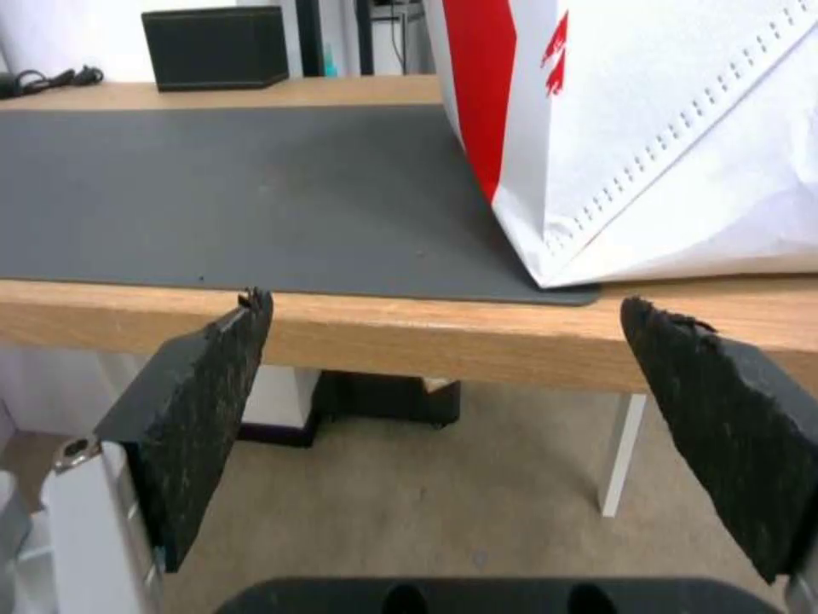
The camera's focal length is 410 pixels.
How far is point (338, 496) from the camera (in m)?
1.097
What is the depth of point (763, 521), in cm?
7.9
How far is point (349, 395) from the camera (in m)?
1.288
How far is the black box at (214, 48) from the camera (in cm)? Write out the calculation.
Real size ≈ 23.1 cm
Edge pixels: (150, 52), (284, 45)
Apparent size = √((284 - 150)² + (52 - 45)²) = 134 px
Distance = focal length × real size / apparent size = 410 × 23.1 / 134 = 70.7 cm
